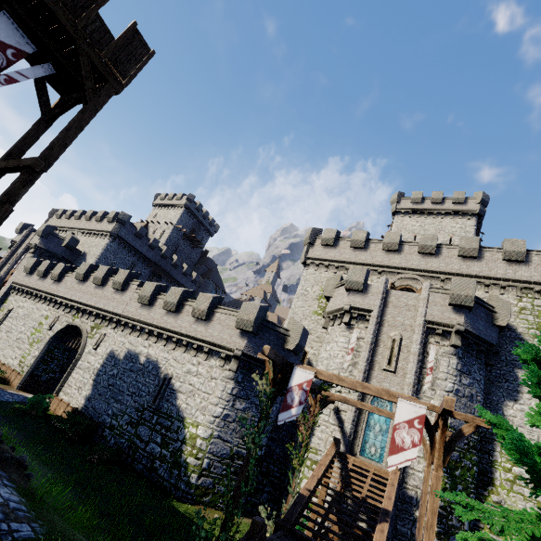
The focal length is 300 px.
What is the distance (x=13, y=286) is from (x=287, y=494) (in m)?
36.4

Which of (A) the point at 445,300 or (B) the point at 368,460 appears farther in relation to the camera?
(A) the point at 445,300

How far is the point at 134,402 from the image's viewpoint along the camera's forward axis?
67.0 ft

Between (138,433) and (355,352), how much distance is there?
15279 millimetres

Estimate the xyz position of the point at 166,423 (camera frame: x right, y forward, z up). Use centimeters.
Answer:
(-654, 1863, -971)

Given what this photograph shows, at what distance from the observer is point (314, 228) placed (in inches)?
1224

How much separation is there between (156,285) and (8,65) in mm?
16106

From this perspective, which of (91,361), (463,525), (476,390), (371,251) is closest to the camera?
(463,525)

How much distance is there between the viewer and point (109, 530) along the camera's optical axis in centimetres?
1054

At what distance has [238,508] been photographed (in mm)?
9585

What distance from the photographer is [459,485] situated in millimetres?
15561

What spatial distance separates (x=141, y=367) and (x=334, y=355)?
14102 mm

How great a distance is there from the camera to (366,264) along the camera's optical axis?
1067 inches

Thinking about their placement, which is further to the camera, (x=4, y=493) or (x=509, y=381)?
(x=509, y=381)

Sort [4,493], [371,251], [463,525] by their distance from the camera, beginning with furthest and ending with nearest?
[371,251] → [463,525] → [4,493]

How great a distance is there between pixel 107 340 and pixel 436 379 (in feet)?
80.6

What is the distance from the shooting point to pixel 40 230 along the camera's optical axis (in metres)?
42.5

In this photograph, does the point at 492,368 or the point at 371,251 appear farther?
the point at 371,251

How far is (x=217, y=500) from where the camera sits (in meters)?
16.4

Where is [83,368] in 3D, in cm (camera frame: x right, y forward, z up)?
(-1485, 2389, -791)

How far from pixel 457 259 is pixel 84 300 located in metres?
32.9

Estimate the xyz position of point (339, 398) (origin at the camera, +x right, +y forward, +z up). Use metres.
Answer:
(3.78, 15.90, -7.03)

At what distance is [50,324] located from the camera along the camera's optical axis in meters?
28.5
